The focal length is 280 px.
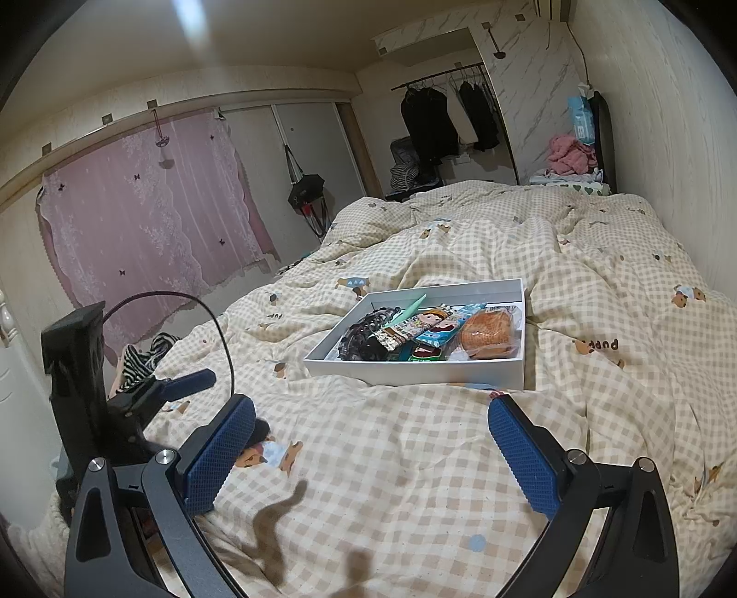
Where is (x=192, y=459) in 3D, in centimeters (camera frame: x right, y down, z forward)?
(-5.3, 4.3, 6.4)

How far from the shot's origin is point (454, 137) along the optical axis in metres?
2.039

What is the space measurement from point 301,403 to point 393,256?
384 mm

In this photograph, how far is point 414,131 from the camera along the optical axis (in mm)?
2040

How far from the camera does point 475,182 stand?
1122 millimetres

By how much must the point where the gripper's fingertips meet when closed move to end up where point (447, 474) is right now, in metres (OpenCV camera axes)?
(0.046, 0.063, 0.024)

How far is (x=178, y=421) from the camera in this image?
0.275 metres

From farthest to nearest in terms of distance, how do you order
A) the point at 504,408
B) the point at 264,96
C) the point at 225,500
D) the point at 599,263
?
1. the point at 264,96
2. the point at 599,263
3. the point at 225,500
4. the point at 504,408

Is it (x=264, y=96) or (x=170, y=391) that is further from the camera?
(x=264, y=96)

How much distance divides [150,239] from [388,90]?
247.7 centimetres

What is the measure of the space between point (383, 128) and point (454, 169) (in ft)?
2.780

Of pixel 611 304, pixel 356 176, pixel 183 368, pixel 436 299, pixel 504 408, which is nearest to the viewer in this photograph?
pixel 504 408

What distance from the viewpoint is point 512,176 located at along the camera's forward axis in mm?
2079

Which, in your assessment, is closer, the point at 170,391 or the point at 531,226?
the point at 170,391

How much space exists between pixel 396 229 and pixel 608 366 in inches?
36.75

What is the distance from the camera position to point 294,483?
174 mm

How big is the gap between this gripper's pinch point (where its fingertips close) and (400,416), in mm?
98

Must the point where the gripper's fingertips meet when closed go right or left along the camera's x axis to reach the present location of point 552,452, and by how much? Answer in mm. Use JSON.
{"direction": "right", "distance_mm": 51}

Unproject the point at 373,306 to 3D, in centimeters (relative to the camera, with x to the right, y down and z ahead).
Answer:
(0.4, -1.6, 50.3)

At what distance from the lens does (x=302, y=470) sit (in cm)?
18.0

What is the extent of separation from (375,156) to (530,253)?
9.370ft

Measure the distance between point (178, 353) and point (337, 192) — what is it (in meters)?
2.258

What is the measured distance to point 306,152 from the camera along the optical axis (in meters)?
2.087

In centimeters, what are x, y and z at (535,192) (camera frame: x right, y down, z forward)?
(56.1, -42.0, 79.1)

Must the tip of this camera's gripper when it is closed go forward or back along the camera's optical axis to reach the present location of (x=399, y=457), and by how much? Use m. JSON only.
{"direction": "forward", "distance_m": 0.049}

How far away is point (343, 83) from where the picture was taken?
2.086m

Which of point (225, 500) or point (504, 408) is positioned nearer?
point (504, 408)
